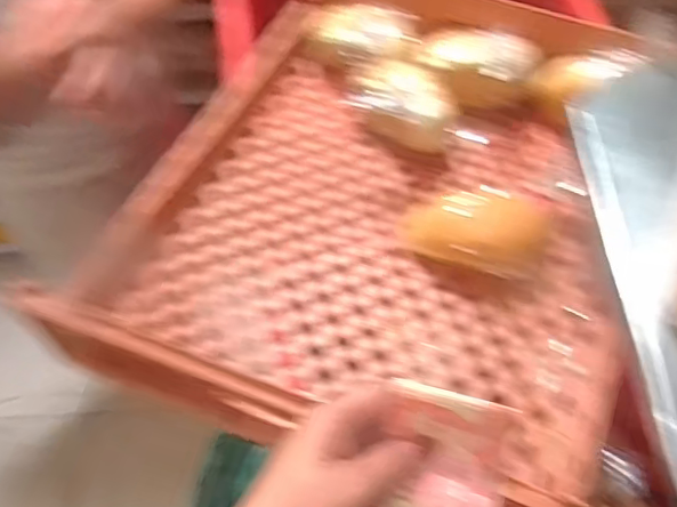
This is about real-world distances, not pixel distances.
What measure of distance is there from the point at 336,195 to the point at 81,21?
0.951 feet

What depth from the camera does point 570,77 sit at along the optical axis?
2.322 ft

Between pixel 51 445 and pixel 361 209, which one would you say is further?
pixel 51 445

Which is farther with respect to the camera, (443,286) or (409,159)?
(409,159)

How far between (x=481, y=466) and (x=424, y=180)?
1.451 feet

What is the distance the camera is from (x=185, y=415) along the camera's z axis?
1.298 metres

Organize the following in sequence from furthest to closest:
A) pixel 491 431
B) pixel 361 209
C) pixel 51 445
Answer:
pixel 51 445 > pixel 361 209 > pixel 491 431

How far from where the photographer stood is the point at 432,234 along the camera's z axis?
676 millimetres

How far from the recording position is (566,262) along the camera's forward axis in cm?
65.5

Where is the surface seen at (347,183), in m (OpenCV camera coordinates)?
(0.013, -0.077, 0.743)

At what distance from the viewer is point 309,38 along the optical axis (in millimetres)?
791

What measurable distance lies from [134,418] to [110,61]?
83.7 centimetres

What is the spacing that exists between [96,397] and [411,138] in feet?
3.001

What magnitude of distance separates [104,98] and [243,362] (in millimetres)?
291

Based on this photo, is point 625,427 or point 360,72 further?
point 360,72

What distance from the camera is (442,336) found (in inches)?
24.56

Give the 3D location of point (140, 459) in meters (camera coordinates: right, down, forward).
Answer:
(-0.380, 0.404, 1.281)

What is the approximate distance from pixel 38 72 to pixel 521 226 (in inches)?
18.87

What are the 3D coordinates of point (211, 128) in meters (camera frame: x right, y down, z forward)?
(-0.131, -0.130, 0.724)

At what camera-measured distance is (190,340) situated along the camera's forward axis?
2.053ft

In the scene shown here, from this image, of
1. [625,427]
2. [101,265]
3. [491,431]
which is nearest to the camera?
[491,431]

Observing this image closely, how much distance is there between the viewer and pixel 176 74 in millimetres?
1171

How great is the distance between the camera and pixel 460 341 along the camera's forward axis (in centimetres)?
62.0
